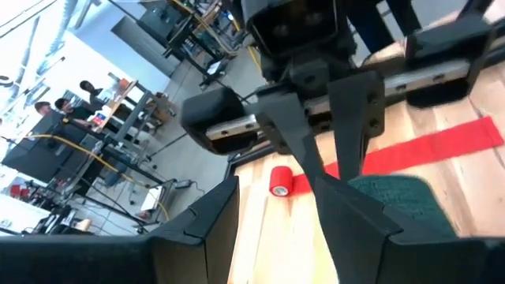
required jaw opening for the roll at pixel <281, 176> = 4.5cm
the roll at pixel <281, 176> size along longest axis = 6.4cm
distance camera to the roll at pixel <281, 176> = 52.5cm
